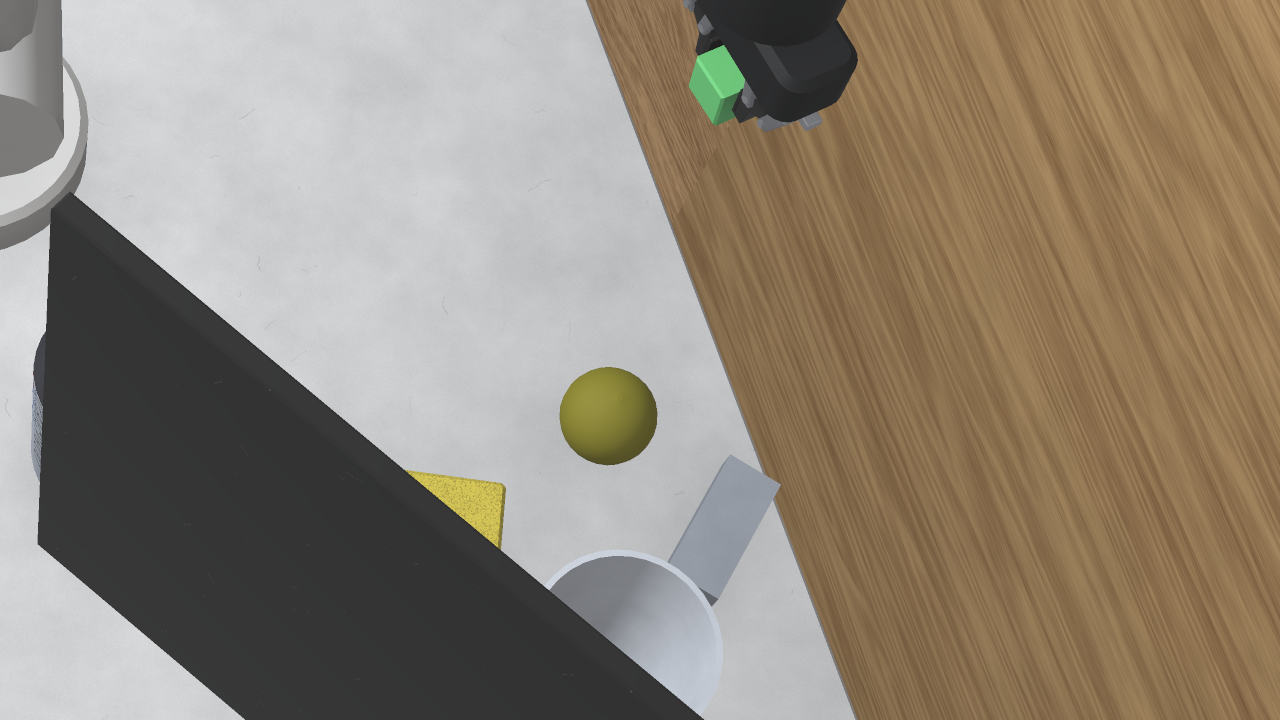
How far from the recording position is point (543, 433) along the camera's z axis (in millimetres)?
1236

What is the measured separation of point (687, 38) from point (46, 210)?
4.159 ft

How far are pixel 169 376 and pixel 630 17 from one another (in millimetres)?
1672

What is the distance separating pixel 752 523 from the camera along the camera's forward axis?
4.022ft

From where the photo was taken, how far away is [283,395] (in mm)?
707

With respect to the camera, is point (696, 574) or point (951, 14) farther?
point (951, 14)

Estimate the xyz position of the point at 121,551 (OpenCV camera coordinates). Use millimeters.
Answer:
(-197, 73, 929)

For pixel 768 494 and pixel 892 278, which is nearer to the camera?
pixel 768 494

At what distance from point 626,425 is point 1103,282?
1.641ft

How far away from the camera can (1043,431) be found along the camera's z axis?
1.705 m

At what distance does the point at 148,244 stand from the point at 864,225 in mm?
793

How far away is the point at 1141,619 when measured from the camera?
1639 millimetres

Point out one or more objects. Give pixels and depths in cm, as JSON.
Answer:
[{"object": "cube", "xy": [716, 84], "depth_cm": 122.0}, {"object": "block", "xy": [723, 526], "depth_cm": 122.2}]

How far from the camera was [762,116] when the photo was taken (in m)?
1.203

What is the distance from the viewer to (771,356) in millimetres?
2128

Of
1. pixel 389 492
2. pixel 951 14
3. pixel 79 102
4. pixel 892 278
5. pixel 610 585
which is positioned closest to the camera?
pixel 389 492

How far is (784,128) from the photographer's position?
1992 millimetres

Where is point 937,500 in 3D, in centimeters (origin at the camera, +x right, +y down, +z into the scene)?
(23.0, 10.8, 188.8)
